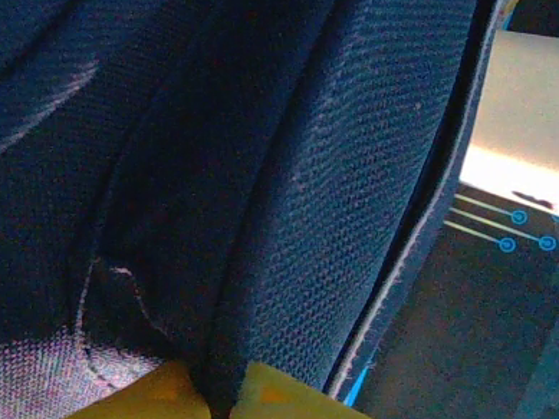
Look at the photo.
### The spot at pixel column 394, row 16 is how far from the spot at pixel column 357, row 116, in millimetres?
17 millimetres

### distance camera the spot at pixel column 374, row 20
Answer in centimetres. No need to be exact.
8 centimetres

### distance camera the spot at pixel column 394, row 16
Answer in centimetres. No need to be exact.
9 centimetres

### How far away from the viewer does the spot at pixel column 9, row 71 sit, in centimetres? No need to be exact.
7 centimetres

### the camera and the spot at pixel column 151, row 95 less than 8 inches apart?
yes

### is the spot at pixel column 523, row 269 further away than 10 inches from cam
yes

